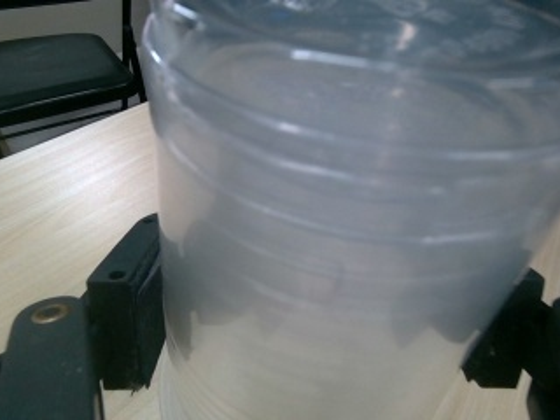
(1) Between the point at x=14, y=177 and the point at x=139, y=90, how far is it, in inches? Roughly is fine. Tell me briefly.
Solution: The point at x=14, y=177 lies at a distance from the point at x=139, y=90 of about 30 in.
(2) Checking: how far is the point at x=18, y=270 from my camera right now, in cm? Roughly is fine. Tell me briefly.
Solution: From the lens, the point at x=18, y=270 is about 24 cm away.
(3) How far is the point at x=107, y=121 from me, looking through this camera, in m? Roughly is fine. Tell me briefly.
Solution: In camera coordinates, the point at x=107, y=121 has a depth of 0.37 m.
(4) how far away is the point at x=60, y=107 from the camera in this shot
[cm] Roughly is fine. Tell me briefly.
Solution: The range from the camera to the point at x=60, y=107 is 88 cm.
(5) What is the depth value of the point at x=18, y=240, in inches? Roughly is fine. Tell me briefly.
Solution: The depth of the point at x=18, y=240 is 10 in.
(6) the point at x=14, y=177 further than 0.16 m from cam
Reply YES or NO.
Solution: YES
